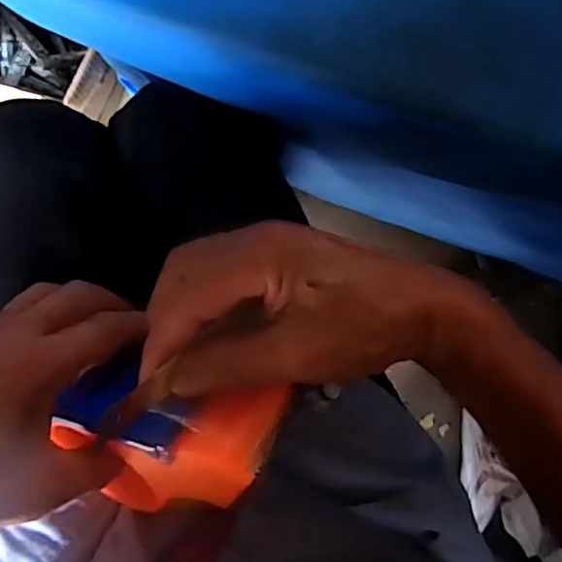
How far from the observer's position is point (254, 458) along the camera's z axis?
27.5 cm

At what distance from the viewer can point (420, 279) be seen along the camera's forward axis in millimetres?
261

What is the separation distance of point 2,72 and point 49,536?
694mm

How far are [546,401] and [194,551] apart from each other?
19.9cm

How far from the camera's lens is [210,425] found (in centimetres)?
28.2

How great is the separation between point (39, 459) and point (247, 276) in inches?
5.13

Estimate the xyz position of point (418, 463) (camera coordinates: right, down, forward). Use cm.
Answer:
(9.3, 12.0, 40.5)

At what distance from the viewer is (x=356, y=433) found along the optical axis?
1.267 ft

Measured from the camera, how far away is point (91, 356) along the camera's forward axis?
30.1 cm

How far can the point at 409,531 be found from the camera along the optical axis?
36.6cm

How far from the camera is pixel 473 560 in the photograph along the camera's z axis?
1.270 ft

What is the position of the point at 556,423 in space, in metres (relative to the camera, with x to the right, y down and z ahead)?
(0.125, 0.063, 0.268)

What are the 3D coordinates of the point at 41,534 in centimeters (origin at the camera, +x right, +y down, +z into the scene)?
(-13.8, 14.6, 36.8)

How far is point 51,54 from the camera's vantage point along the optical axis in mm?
827

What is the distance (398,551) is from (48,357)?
22.2 cm

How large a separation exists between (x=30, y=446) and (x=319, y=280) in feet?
0.50

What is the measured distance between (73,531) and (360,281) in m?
0.24

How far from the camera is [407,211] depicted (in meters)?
0.57
